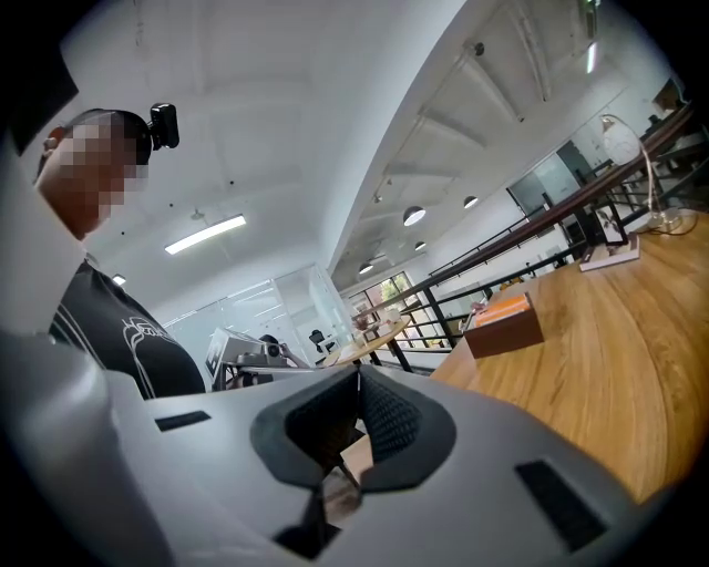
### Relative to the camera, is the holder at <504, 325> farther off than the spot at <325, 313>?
no

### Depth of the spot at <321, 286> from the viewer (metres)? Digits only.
3.50

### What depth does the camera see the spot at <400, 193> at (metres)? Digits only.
4.33

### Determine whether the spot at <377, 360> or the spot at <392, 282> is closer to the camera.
spot at <377, 360>

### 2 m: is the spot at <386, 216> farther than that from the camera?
yes

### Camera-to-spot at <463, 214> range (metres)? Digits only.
5.93

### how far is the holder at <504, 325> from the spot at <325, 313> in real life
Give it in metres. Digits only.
3.48

